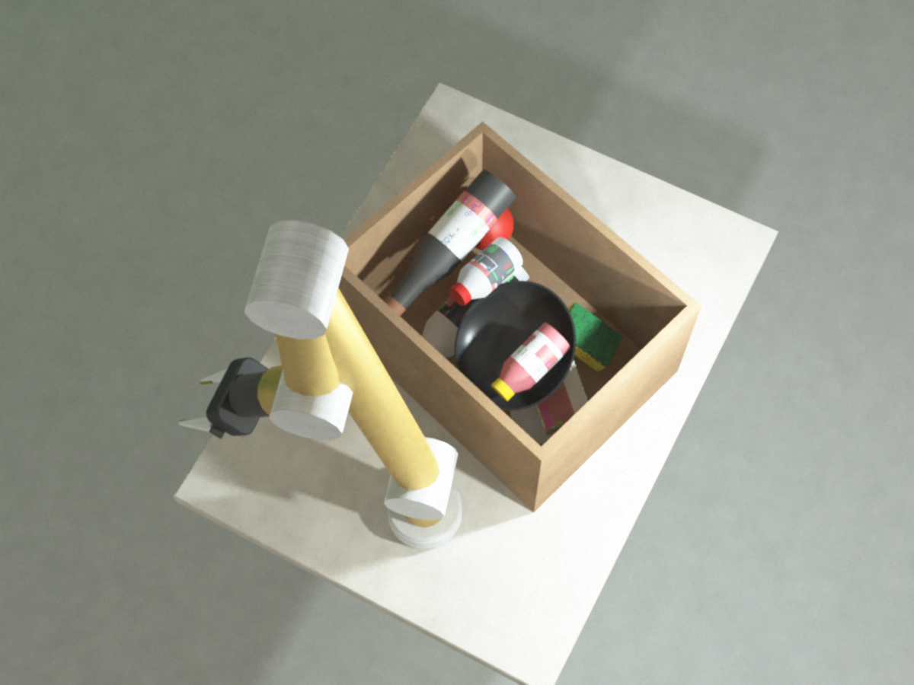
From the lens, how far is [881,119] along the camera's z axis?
3.14 metres

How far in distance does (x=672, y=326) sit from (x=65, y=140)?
6.152 ft

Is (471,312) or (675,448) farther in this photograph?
(675,448)

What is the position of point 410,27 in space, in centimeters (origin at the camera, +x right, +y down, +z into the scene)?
(-11.0, -75.4, 325.7)

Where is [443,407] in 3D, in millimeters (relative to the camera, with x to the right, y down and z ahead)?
(-18, 89, 1855)

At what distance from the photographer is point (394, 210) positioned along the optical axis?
183.2 centimetres

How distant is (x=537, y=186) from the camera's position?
6.095ft

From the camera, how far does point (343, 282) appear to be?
180.4cm

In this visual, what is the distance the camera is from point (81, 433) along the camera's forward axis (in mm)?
2843

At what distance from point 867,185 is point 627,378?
156.8 cm

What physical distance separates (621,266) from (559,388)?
18.5 centimetres

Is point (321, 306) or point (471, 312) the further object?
point (471, 312)

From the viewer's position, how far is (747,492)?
2.78 metres

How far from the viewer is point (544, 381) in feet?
6.00

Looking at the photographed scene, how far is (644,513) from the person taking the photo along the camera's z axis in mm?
2761

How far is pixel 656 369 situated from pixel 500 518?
0.30m

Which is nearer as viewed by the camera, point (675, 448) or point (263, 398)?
point (263, 398)
